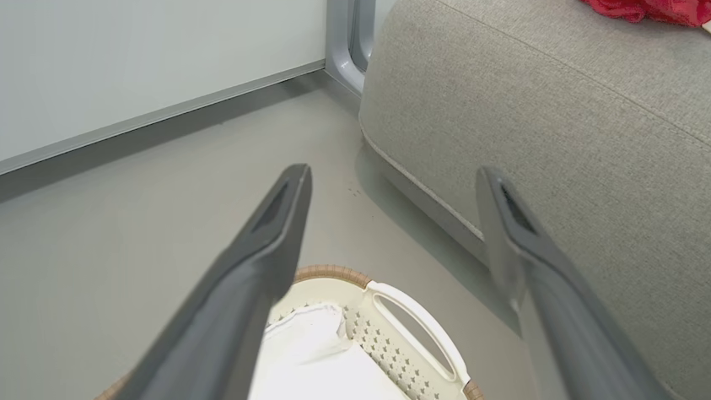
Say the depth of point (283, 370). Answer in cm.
Approximately 42.1 centimetres.

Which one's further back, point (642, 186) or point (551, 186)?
Point (551, 186).

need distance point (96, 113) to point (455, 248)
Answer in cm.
Approximately 55.0 centimetres.

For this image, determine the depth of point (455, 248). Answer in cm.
Approximately 60.4 centimetres.

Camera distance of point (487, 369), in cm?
Approximately 48.8 centimetres.

